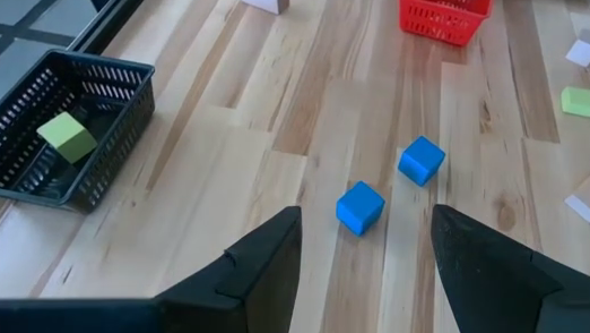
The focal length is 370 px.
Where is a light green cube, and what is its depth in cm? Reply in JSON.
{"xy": [62, 130], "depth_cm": 34.0}
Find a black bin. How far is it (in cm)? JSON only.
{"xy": [95, 87], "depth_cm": 38.8}
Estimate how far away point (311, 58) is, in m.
0.45
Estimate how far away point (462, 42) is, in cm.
46.8
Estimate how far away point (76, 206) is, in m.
0.30
